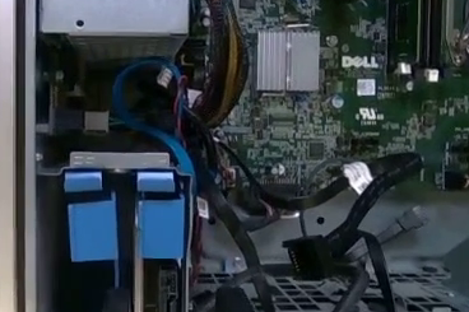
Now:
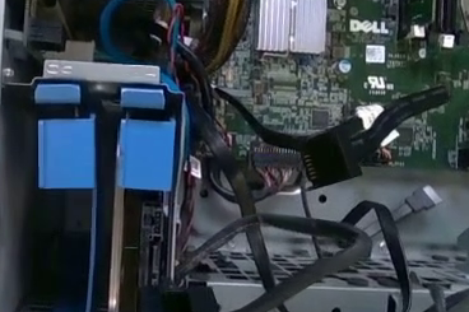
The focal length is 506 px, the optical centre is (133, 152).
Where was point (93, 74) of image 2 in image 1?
[112, 162]
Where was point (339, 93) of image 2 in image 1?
[333, 125]
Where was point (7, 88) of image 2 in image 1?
[40, 177]
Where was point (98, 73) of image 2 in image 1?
[116, 161]
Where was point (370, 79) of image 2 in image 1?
[361, 111]
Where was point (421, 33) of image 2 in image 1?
[407, 70]
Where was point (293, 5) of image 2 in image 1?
[288, 48]
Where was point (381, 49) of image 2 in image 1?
[372, 82]
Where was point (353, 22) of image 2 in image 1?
[345, 58]
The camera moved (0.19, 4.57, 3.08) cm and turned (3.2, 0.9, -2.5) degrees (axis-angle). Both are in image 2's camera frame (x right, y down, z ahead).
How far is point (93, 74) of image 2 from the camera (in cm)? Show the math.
In image 1: (112, 162)
Lens distortion: small
With the camera's turn undone = (112, 162) rotated by (-3.2, -0.9, 2.5) degrees = (103, 189)
Shift in y = 189 − 74 = 115 px
Pixels from centre = 189 − 152 = 37 px
Depth = (focal length × move down − pixels from centre × move ahead) ÷ shift = (506 × 4.57 − 37 × 3.08) ÷ 115 = (2312.42 − 113.96) ÷ 115 = 2198.46 ÷ 115 = 19.1 cm
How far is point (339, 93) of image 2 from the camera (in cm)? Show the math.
In image 1: (333, 125)
Lens distortion: small
With the camera's turn undone = (333, 125) rotated by (-3.2, -0.9, 2.5) degrees = (324, 162)
Shift in y = 162 − 93 = 69 px
Pixels from centre = 162 − 152 = 10 px
Depth = (focal length × move down − pixels from centre × move ahead) ÷ shift = (506 × 4.57 − 10 × 3.08) ÷ 69 = (2312.42 − 30.8) ÷ 69 = 2281.62 ÷ 69 = 33.1 cm
